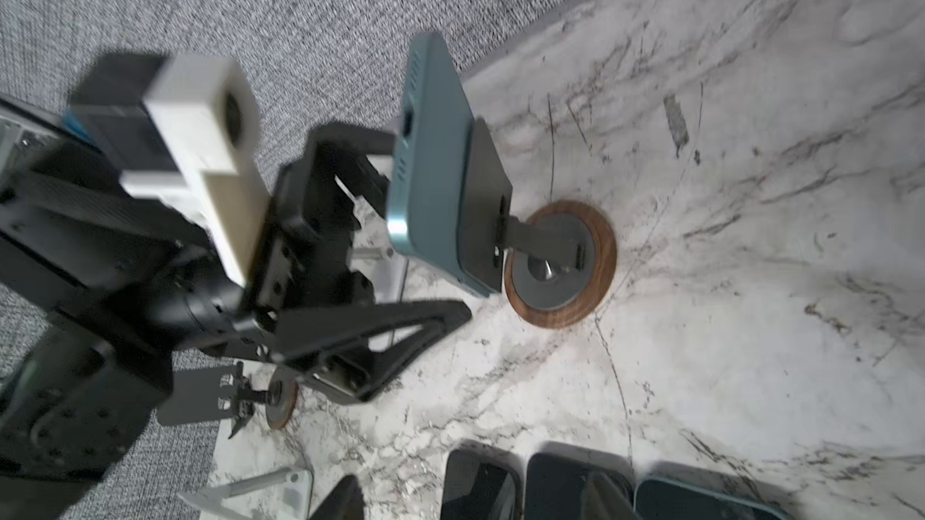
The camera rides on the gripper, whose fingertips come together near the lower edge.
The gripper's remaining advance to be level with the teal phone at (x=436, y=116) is 7.8 cm.
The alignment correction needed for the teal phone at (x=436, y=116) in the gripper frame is 0.9 cm to the left and 7.5 cm up.
